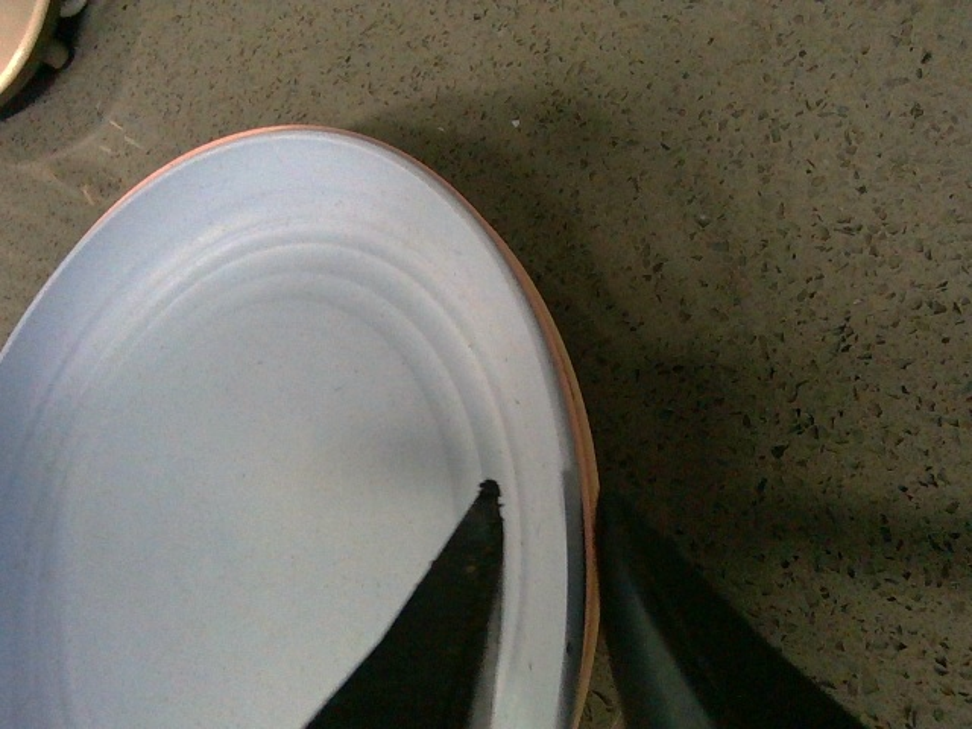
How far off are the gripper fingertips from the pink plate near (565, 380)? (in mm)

about 25 mm

